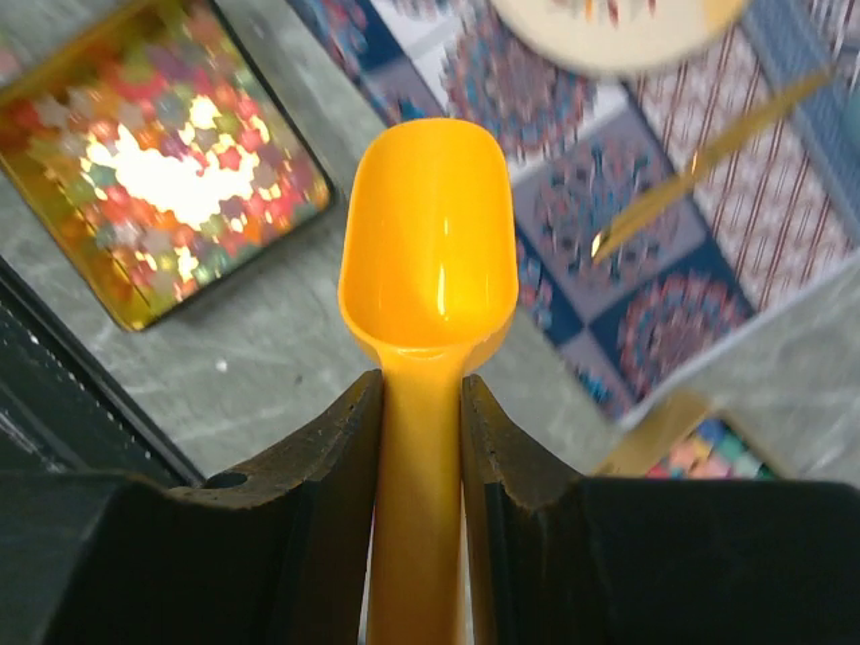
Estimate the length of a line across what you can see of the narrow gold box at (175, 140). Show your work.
True size ≈ 17.3 cm
Opposite edges: (47, 227), (264, 80)
Size in the image = √((264 - 47)² + (227 - 80)²) = 262 px
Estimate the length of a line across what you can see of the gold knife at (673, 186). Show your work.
True size ≈ 21.0 cm
Opposite edges: (591, 252), (822, 68)
Size in the image = √((822 - 591)² + (252 - 68)²) = 295 px
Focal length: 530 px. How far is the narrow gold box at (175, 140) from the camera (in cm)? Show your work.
Depth = focal length × true size / size in the image = 530 × 17.3 / 262 = 35.0 cm
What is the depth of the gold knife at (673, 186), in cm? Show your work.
Depth = focal length × true size / size in the image = 530 × 21.0 / 295 = 37.7 cm
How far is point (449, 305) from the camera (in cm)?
19.8
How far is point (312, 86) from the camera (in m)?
0.375
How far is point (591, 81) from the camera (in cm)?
37.6
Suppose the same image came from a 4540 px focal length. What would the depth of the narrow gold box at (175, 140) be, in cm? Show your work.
Depth = focal length × true size / size in the image = 4540 × 17.3 / 262 = 299.8 cm
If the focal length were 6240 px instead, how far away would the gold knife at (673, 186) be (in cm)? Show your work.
Depth = focal length × true size / size in the image = 6240 × 21.0 / 295 = 444.2 cm
